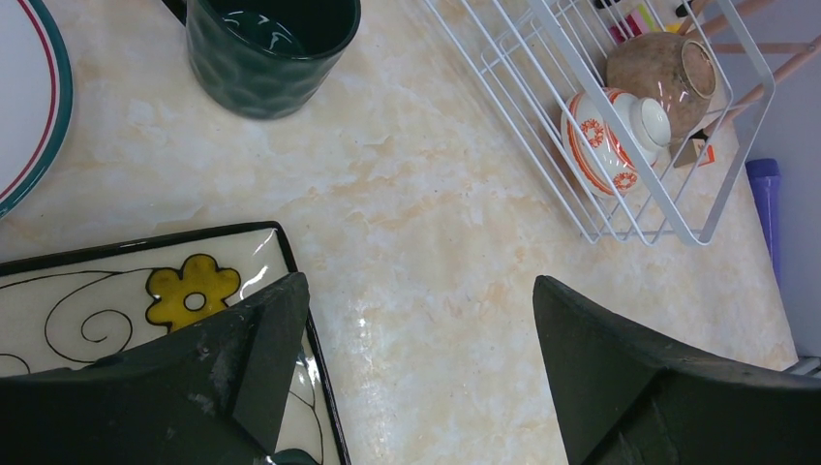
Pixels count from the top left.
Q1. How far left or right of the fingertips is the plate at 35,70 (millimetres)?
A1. Just about 198 mm left.

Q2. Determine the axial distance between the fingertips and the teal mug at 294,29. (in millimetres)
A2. 217 mm forward.

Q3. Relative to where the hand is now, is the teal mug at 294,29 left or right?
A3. Left, I think.

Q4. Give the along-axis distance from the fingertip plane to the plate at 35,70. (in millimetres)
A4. Estimated 120 mm.

